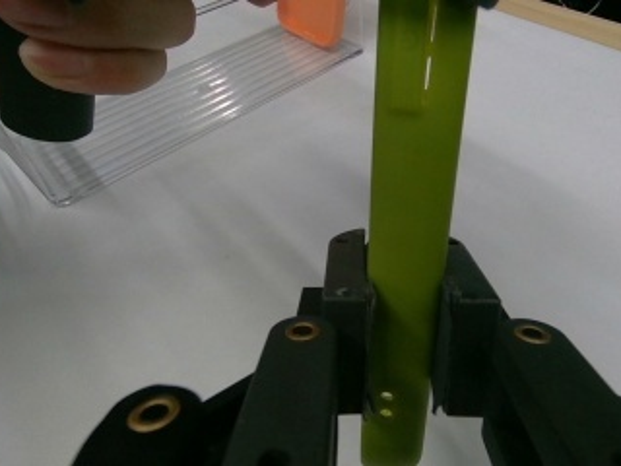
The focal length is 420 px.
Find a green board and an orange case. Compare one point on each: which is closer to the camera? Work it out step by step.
Green board: pixel (400, 204), depth ≈ 7.5 cm
Orange case: pixel (313, 18), depth ≈ 34.0 cm
Compare the depths: 7.5 < 34.0
Closer to the camera: green board
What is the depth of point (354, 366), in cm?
7.6
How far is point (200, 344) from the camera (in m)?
0.18
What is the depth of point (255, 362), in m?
0.18
